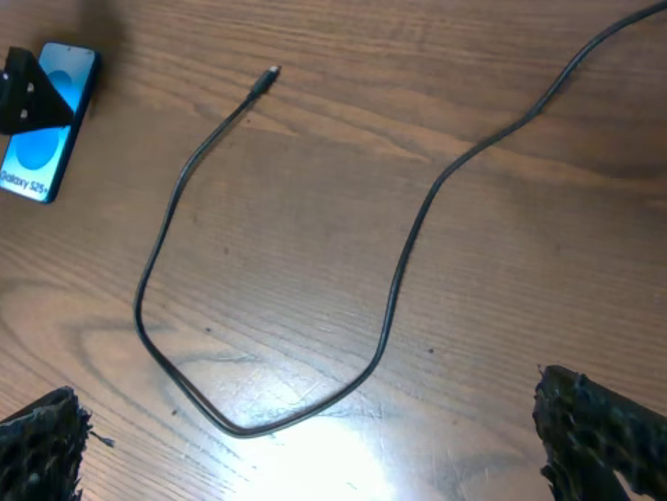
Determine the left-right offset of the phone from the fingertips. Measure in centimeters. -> 25.2 left
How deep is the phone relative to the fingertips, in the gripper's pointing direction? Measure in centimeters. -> 36.0
